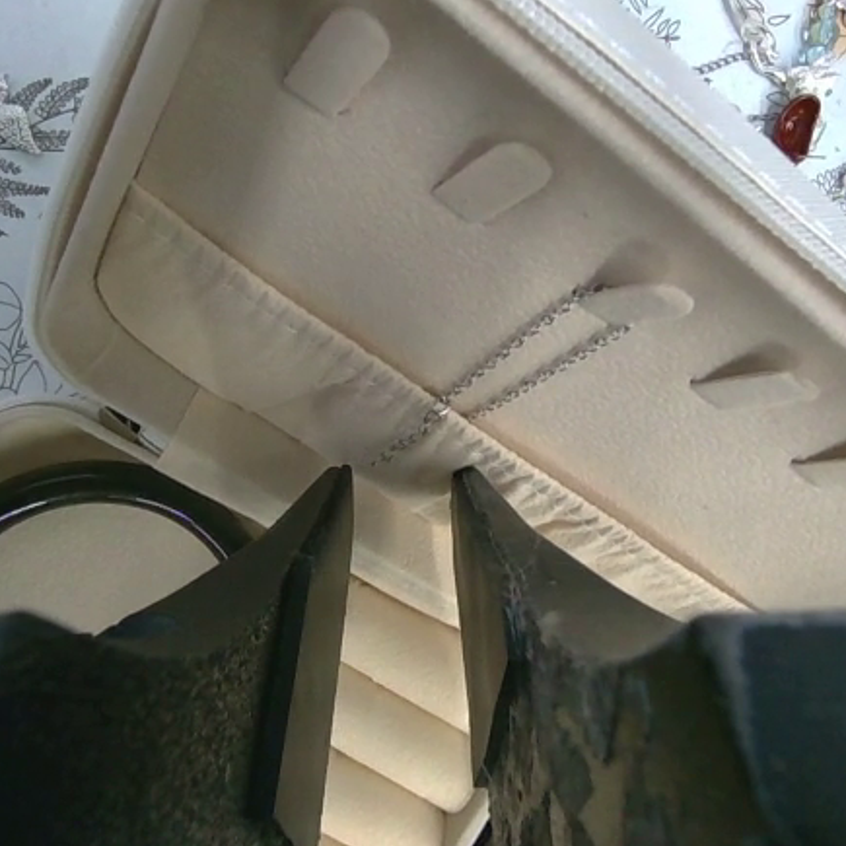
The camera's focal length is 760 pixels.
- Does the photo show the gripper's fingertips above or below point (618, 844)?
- above
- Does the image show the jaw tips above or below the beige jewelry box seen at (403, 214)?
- below
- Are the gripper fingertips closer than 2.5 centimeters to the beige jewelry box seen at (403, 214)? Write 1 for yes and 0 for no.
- 0
